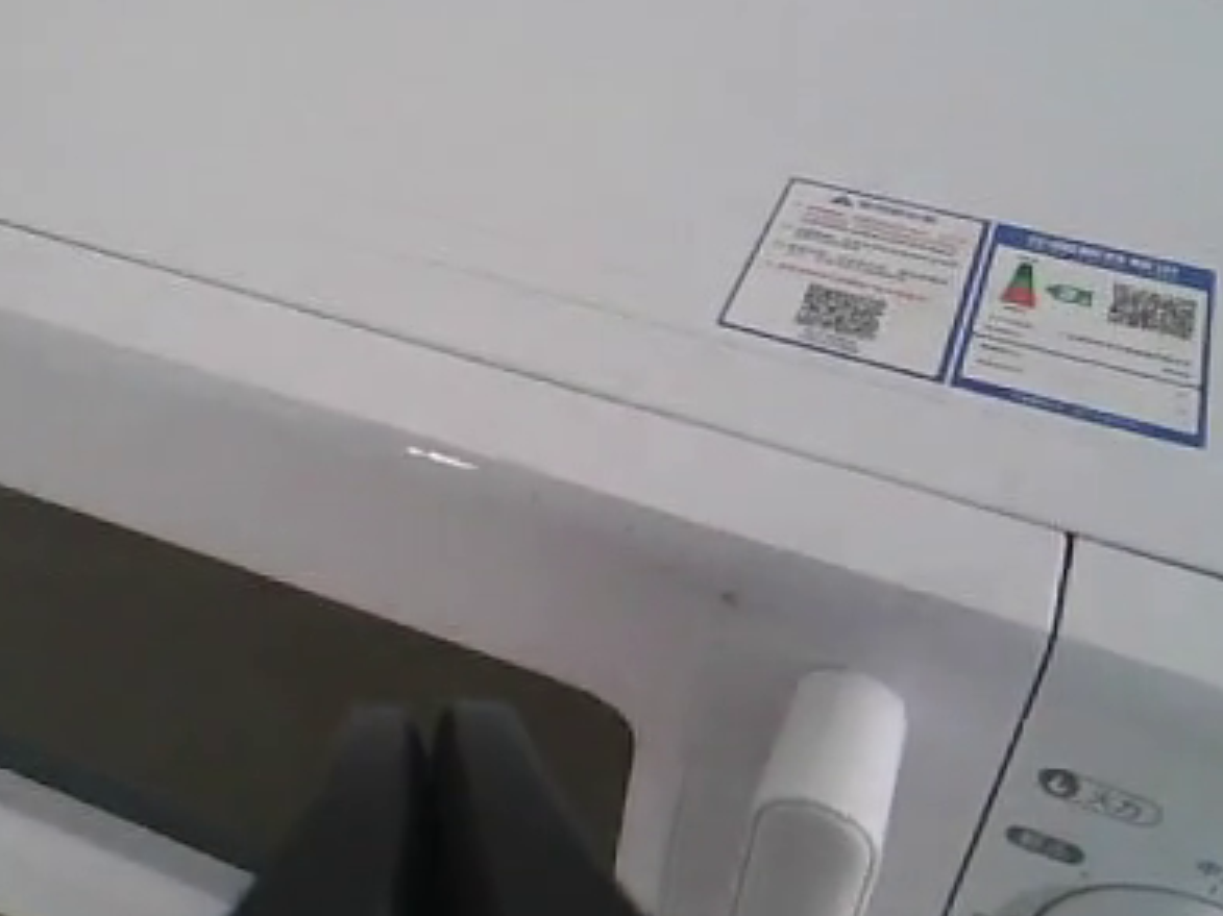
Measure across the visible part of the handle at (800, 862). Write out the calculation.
Real span ≈ 2.1 cm
Endpoints: (742, 850), (874, 878)
Apparent span = √((874 - 742)² + (878 - 850)²) = 135 px
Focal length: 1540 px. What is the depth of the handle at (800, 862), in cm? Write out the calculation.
Distance = focal length · real span / apparent span = 1540 · 2.1 / 135 = 24.0 cm
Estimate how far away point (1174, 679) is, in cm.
23.9
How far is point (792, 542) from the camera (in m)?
0.26
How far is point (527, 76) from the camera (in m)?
0.41
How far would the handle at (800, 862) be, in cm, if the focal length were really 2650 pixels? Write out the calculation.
Distance = focal length · real span / apparent span = 2650 · 2.1 / 135 = 41.2 cm
